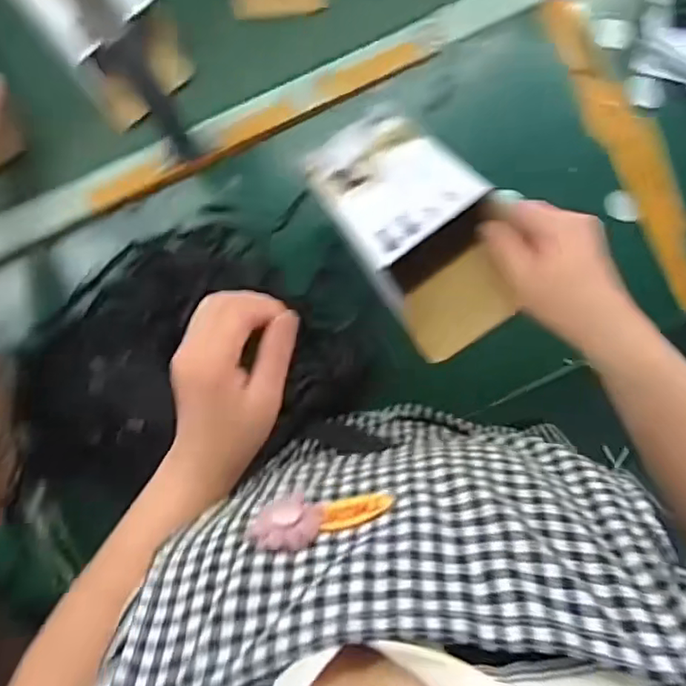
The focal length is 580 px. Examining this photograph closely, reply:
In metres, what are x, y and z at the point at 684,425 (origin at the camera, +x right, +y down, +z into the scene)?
(0.209, 0.051, 0.361)

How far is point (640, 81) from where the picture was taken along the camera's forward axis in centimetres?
69.5

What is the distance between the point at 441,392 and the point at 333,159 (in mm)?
301

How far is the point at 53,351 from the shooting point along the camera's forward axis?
67.4 cm

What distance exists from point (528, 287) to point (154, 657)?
319 mm

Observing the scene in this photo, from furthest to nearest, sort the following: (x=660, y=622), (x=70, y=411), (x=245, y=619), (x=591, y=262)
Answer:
(x=70, y=411) > (x=591, y=262) > (x=245, y=619) > (x=660, y=622)

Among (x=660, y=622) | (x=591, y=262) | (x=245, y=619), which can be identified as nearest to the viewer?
(x=660, y=622)

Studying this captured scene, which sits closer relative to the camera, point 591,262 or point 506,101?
point 591,262

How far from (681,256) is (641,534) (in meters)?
0.544

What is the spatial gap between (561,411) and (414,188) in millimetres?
452

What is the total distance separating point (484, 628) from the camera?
20.9 centimetres

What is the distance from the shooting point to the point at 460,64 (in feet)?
2.296

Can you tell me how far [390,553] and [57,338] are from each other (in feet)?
1.864

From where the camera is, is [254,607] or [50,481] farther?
[50,481]

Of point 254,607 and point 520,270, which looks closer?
point 254,607

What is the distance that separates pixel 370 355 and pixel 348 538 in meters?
0.402

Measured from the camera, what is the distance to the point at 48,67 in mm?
643

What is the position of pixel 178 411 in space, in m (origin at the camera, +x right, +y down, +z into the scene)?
(-0.106, 0.044, 0.366)

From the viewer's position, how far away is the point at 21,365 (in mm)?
677

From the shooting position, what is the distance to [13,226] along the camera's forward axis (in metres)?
0.665

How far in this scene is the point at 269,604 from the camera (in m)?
0.243

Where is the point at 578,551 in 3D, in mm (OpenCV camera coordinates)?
(98, 86, 241)

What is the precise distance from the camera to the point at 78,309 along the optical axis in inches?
26.62
